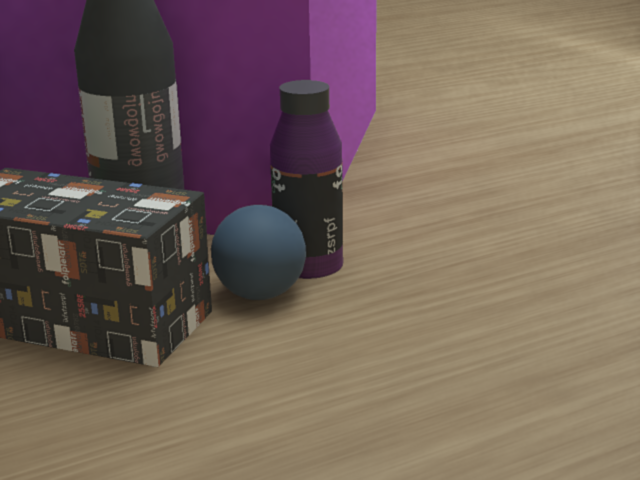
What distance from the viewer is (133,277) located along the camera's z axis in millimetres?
537

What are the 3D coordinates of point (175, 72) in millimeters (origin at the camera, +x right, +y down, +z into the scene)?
(-94, -108, 672)

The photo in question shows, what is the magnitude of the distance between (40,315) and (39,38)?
0.21 meters

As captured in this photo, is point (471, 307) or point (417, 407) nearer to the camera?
point (417, 407)

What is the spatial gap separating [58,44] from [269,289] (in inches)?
8.84

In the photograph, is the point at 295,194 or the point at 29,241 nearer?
the point at 29,241

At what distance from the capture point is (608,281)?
639 millimetres

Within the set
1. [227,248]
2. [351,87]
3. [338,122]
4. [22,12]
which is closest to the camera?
[227,248]

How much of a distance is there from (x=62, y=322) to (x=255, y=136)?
18.8cm

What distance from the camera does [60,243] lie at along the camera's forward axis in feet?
1.79

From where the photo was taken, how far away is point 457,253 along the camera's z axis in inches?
26.78

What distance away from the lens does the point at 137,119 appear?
24.67 inches

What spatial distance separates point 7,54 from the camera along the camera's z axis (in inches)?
27.11

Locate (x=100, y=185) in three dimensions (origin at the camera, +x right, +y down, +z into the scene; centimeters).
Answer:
(-12.5, -3.1, 59.2)

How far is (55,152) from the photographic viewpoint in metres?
0.71

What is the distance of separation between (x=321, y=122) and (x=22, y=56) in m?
0.22

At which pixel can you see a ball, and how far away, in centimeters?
(258, 252), 59.1 centimeters

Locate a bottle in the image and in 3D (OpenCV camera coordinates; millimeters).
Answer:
(309, 174), at (-6, -39, 622)

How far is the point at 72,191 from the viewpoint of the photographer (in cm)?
58.4
